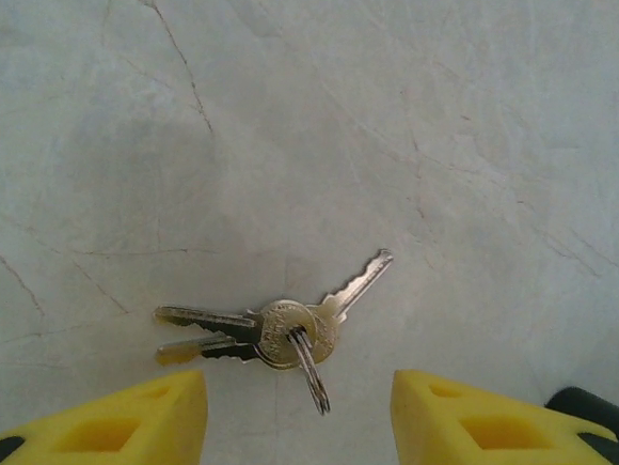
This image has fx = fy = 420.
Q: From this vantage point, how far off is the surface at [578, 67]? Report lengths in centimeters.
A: 13.2 cm or so.
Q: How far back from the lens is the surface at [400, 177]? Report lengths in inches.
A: About 4.5 in.
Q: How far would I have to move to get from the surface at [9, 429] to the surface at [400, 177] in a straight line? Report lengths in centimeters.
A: It's about 11.2 cm.
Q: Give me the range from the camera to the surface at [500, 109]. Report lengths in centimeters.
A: About 12.3 cm from the camera.
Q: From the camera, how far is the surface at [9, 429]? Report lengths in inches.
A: Its depth is about 3.5 in.
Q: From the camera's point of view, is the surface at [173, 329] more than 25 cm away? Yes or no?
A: No.
